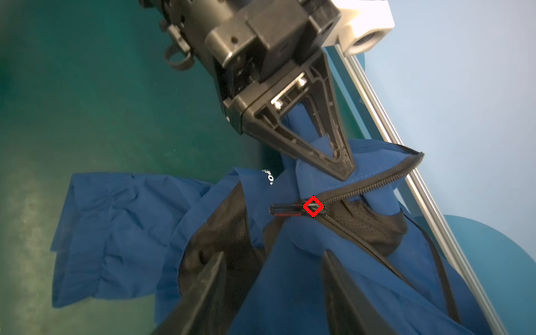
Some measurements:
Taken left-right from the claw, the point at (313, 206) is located 3 centimetres right.
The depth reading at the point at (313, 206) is 14 centimetres.
